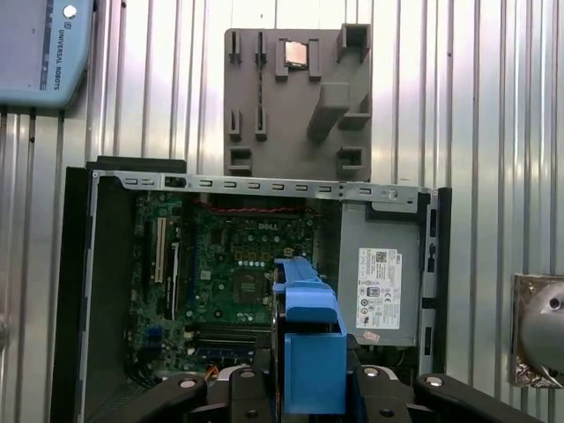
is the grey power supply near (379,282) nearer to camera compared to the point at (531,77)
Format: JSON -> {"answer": true}
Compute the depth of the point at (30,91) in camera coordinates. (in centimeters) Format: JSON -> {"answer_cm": 45.9}
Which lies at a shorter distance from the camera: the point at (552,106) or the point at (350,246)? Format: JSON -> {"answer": "point at (350,246)"}
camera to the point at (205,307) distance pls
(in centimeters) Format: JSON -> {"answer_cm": 47.3}
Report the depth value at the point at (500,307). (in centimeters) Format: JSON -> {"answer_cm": 50.4}
